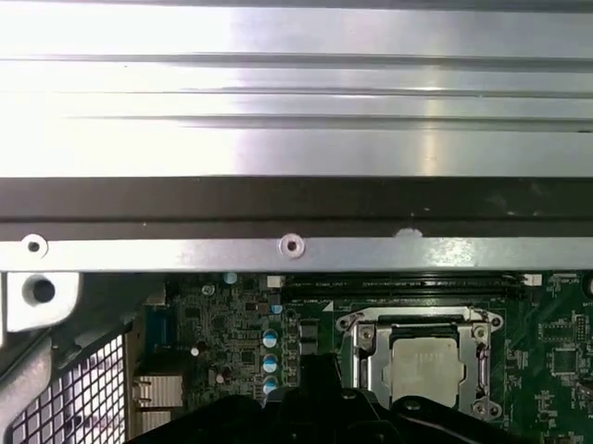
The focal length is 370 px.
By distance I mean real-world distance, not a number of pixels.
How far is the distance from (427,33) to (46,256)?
256 mm

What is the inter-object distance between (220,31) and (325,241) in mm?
218

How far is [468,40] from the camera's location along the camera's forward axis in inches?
9.56

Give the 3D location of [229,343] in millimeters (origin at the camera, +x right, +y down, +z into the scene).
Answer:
(-39, 71, 221)

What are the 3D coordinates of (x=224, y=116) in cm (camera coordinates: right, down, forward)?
(-4.6, -7.2, 24.2)

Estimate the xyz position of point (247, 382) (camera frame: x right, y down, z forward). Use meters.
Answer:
(-0.028, 0.095, 0.222)

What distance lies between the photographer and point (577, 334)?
0.227m

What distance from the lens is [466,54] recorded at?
24.3 cm

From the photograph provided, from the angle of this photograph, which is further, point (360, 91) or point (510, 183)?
point (360, 91)

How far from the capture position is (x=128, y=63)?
23.7cm

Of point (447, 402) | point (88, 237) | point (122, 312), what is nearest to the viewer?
point (88, 237)

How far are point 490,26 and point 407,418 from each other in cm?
25.5

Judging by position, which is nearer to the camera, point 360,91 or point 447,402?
point 447,402

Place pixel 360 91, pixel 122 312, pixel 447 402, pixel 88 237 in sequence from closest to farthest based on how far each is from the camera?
pixel 88 237
pixel 122 312
pixel 447 402
pixel 360 91

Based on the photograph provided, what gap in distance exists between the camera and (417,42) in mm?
242

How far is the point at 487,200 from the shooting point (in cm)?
7.1

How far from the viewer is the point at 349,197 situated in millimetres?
71

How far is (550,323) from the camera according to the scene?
226 millimetres

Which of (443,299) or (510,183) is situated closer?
(510,183)

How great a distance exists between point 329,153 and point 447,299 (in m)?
0.119

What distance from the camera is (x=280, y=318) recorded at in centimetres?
22.1

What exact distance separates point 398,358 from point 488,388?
0.060m

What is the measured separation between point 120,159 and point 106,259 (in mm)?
191
